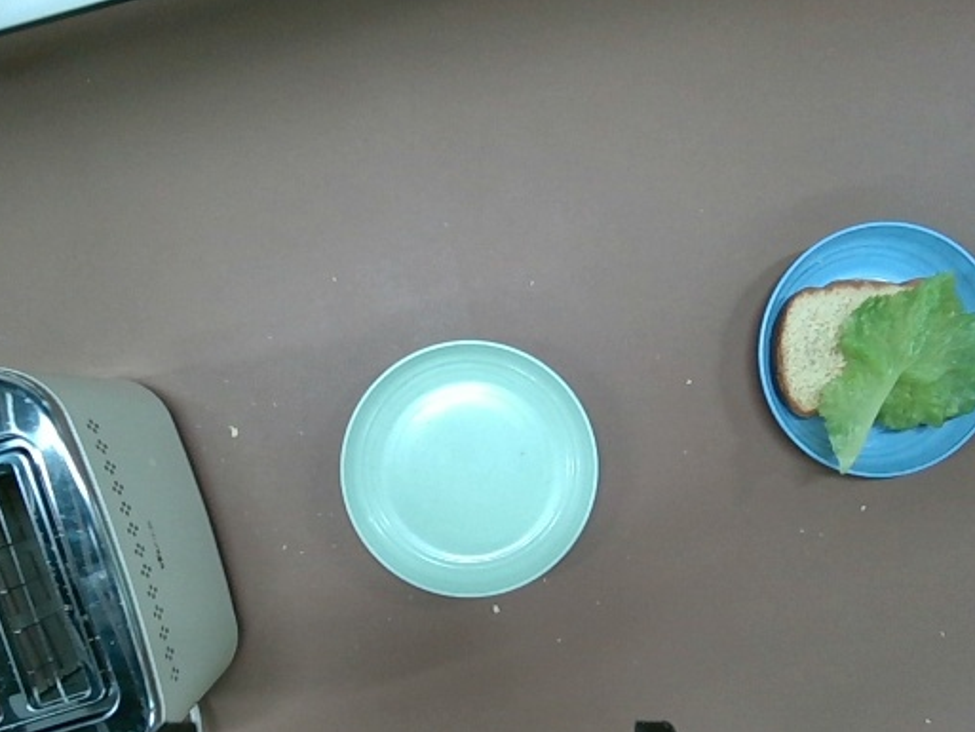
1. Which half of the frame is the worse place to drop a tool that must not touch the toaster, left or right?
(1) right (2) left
(2)
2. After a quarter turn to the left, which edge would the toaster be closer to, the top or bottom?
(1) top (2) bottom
(2)
